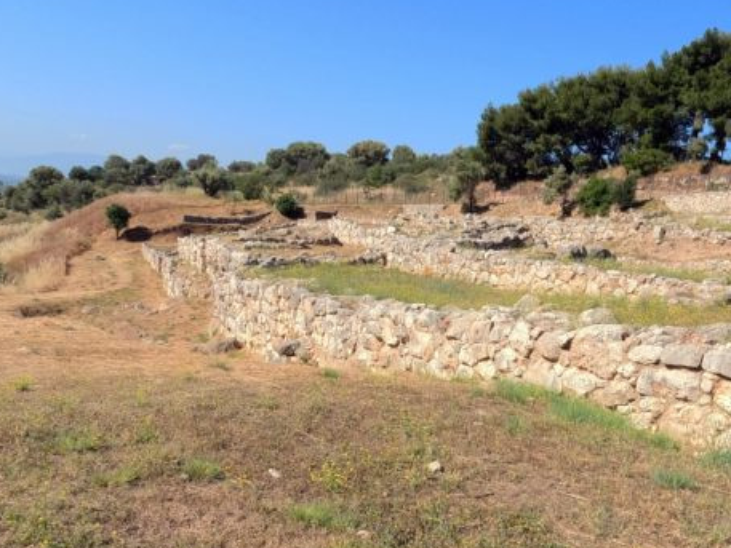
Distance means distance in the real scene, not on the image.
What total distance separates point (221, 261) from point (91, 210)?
19.4m

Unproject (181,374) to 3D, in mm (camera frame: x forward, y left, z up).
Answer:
(9388, 2545, -1407)

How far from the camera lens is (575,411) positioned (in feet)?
22.4

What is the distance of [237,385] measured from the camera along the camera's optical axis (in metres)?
8.23

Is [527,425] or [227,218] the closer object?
[527,425]

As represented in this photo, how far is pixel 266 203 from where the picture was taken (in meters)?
41.9

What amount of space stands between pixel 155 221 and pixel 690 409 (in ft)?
108

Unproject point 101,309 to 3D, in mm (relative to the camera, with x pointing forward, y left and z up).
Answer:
(19227, 7426, -993)

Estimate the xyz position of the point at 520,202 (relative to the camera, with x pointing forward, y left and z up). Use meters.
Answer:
(43.49, -10.56, 4.88)

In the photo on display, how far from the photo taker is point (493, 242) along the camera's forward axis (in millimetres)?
22555

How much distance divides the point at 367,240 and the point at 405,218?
7.61 m

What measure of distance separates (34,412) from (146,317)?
12024 mm

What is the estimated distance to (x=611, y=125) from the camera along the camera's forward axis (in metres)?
45.2

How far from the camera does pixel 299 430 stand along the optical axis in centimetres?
615

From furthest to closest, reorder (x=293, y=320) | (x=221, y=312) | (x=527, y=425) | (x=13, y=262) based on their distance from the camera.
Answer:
(x=13, y=262)
(x=221, y=312)
(x=293, y=320)
(x=527, y=425)

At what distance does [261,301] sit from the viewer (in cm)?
1471

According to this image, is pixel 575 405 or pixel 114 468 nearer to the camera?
pixel 114 468

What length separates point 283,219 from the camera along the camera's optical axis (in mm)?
37841

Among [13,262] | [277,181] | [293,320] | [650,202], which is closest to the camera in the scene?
[293,320]

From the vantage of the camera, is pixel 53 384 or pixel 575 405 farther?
pixel 53 384

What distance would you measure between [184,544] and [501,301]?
1034cm

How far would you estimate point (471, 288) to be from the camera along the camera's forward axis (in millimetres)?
15801

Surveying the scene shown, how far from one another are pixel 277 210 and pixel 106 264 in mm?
12214
